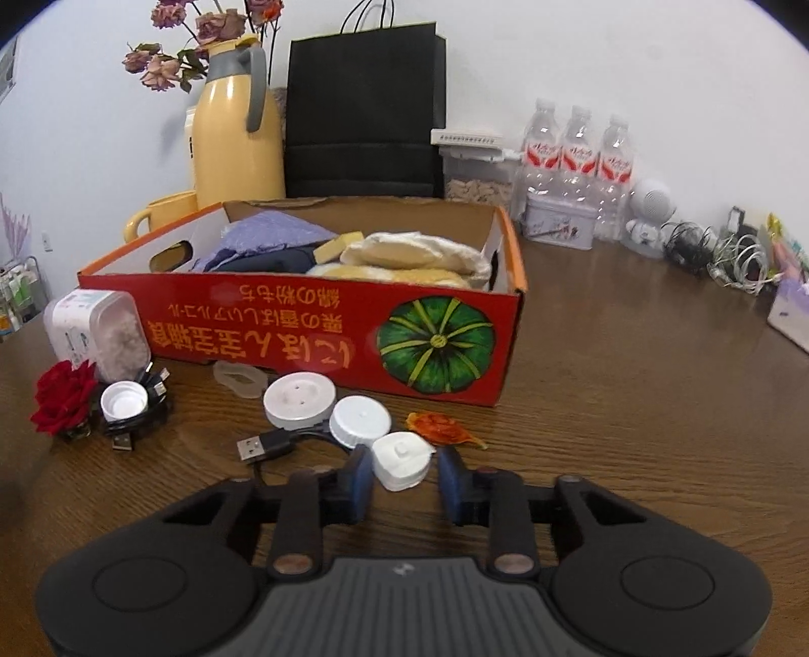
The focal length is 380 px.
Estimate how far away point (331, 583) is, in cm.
5.1
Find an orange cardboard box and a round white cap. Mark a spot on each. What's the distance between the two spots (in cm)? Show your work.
Orange cardboard box: pixel (400, 338), depth ≈ 18.8 cm
Round white cap: pixel (299, 400), depth ≈ 19.5 cm
Offset across the image ≈ 6.3 cm
Depth offset = 19.5 - 18.8 = 0.7 cm
Total distance = √(offset across the image² + depth offset²) = √(6.3² + 0.7²) = 6.3 cm
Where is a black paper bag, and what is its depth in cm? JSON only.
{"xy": [366, 96], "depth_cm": 46.0}
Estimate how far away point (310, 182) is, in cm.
55.4
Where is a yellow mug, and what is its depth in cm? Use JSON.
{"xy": [164, 210], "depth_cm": 44.8}
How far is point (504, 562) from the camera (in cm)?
5.7
